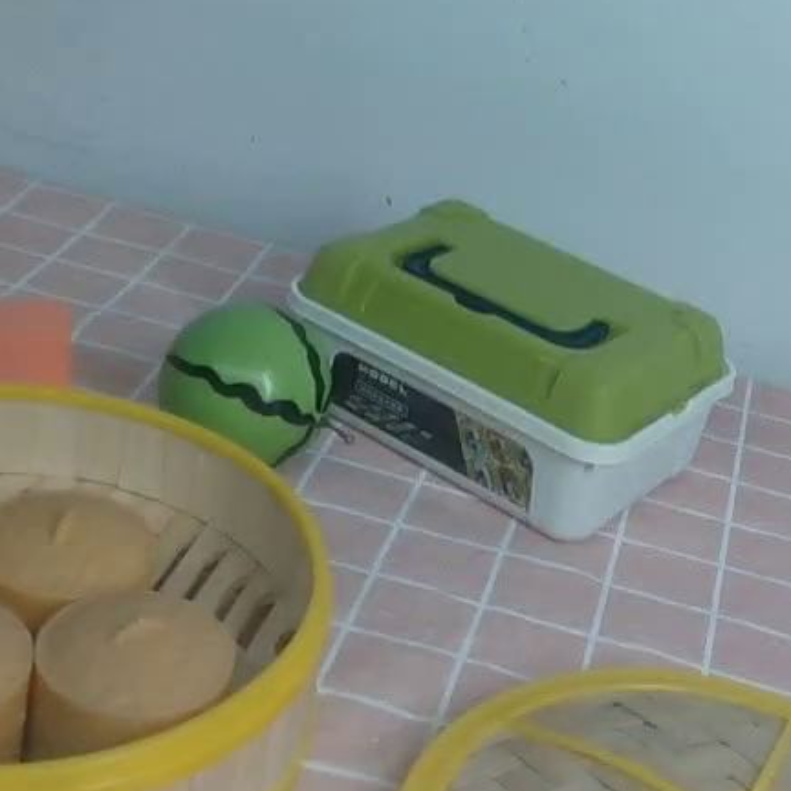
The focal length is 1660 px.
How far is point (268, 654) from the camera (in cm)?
57.2
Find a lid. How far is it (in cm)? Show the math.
Position in the image: (592, 352)
Edge pixels: (341, 238), (693, 398)
Size in pixels = √((693 - 341)² + (398 - 238)²) = 387 px
Physical size ≈ 18.3 cm
Depth = focal length · physical size / size in pixels = 1660 · 18.3 / 387 = 78.5 cm
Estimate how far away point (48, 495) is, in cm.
59.2
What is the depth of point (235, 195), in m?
0.98
